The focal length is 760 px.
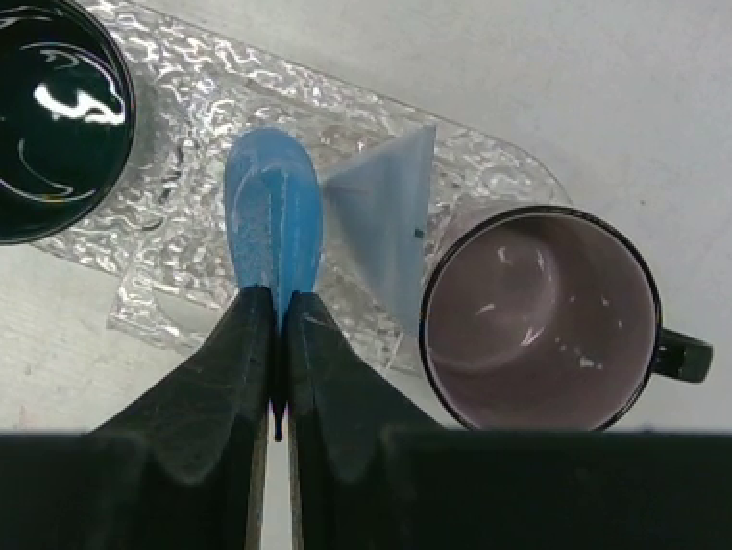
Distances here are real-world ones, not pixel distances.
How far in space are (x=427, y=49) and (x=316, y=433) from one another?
0.292 meters

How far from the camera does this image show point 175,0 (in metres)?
0.322

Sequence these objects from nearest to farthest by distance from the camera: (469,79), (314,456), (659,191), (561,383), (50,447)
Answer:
(50,447) < (314,456) < (561,383) < (469,79) < (659,191)

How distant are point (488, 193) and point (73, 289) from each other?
196mm

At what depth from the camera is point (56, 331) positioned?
335 millimetres

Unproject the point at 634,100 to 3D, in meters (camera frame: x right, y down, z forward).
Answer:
(0.127, -0.083, 0.365)

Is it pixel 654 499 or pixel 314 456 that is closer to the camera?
pixel 654 499

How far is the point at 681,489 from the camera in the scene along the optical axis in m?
0.034

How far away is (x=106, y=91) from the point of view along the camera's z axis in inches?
12.25

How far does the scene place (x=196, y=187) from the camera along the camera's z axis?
0.330 metres

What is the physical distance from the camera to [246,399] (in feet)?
0.299

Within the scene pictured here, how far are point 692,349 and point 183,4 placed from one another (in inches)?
9.93

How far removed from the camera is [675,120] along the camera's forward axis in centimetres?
37.0

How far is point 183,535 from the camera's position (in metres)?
0.048

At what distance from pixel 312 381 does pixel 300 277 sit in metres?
0.050

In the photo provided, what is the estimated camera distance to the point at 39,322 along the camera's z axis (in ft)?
1.092

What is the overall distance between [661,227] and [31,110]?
29.7cm

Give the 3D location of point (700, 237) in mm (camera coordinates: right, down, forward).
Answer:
(161, -19, 381)

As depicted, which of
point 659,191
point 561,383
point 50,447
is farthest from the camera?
point 659,191

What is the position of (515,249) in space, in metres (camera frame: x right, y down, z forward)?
(0.067, -0.012, 0.353)

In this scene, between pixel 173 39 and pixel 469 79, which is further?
pixel 469 79

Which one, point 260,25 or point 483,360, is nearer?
point 260,25

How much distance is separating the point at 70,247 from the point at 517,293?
8.08 inches
